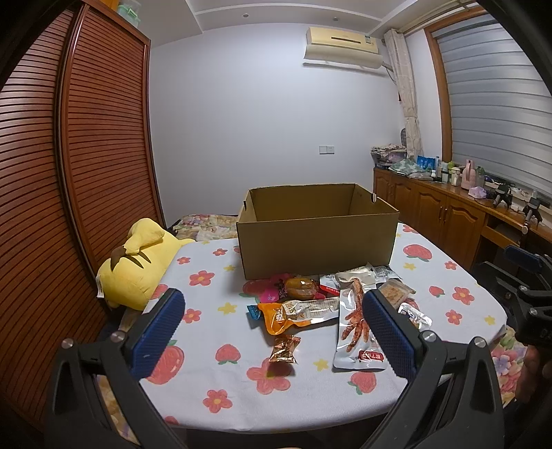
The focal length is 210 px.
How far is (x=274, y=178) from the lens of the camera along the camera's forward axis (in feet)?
7.194

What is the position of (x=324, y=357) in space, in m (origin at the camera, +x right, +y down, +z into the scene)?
(0.065, 0.168, 0.235)

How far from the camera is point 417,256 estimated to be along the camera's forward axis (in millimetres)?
418

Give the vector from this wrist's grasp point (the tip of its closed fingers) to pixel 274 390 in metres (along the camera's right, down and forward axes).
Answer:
(0.000, 0.155, 0.067)

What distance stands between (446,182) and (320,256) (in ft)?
5.886

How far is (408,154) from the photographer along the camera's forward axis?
1.792 m

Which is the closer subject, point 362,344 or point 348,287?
point 362,344

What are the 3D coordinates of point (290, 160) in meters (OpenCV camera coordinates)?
(0.167, -0.713, 2.136)

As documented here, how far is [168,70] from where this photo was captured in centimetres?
160.5

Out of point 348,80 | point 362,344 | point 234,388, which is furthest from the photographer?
point 348,80

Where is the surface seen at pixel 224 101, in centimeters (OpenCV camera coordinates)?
(-51.3, -129.4, 182.8)

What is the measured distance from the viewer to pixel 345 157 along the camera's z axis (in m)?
2.158

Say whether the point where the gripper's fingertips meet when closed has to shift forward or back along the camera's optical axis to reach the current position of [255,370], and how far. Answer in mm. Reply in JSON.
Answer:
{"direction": "forward", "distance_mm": 94}

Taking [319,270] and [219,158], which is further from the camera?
[219,158]

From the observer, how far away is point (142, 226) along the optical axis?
66.8 cm

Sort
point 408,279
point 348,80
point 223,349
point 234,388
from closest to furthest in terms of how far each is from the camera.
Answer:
point 234,388 → point 223,349 → point 408,279 → point 348,80

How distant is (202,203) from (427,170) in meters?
2.339

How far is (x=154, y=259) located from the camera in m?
0.644

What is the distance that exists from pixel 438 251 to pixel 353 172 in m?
2.000

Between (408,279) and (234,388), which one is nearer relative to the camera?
(234,388)

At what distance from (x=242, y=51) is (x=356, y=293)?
2.406 metres

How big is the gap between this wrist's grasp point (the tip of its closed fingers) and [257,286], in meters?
0.266

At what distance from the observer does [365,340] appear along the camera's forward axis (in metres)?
0.234

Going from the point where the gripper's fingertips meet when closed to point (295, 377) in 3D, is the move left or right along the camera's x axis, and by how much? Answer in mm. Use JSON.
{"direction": "right", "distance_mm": 26}

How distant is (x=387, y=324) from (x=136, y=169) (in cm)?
125.7

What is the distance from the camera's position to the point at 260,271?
1.288 feet

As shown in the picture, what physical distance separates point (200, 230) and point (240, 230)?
1009 millimetres
